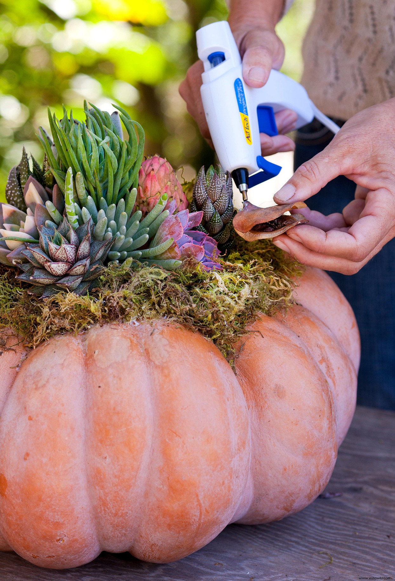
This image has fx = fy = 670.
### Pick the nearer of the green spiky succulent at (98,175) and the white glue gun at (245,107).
the green spiky succulent

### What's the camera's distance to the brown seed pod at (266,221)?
roughly 47.3 centimeters

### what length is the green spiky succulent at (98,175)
roughly 11.2 centimeters

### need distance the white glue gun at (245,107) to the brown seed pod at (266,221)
roughly 13.7 centimeters

